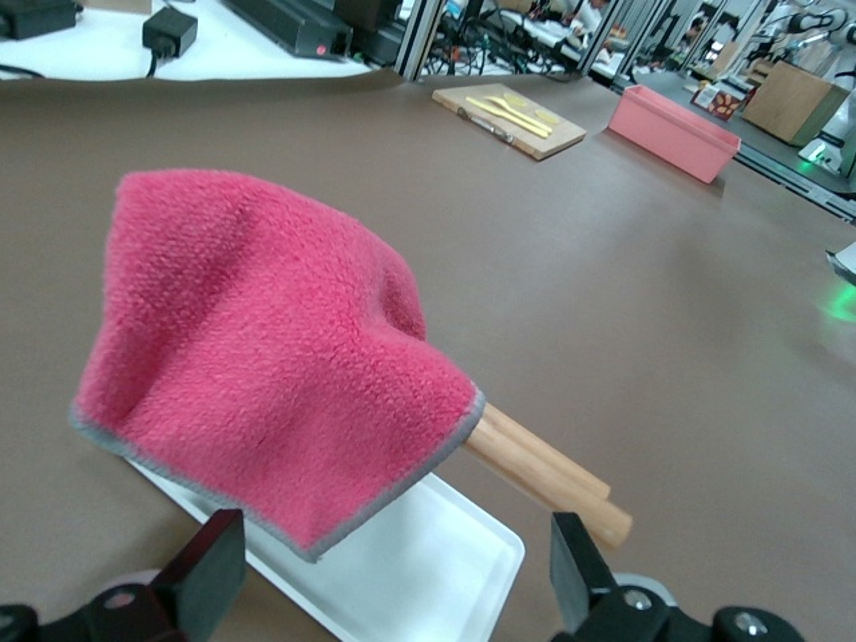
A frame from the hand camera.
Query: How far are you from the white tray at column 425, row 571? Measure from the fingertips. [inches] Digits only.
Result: 5.4
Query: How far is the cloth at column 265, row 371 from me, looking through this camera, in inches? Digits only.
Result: 6.8
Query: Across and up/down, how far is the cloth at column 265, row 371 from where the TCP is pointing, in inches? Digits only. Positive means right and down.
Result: (-1.8, -1.8)
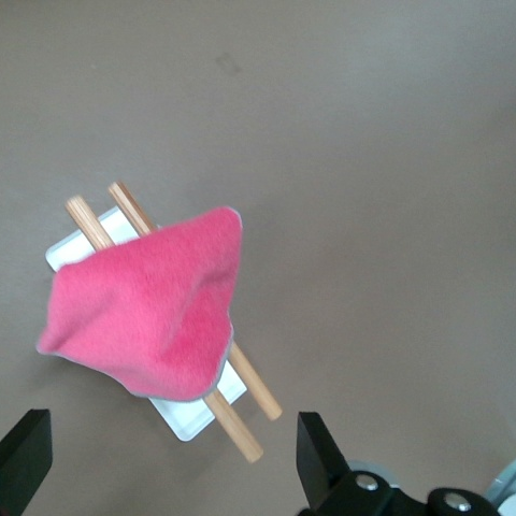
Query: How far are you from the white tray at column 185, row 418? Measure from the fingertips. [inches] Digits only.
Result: 11.3
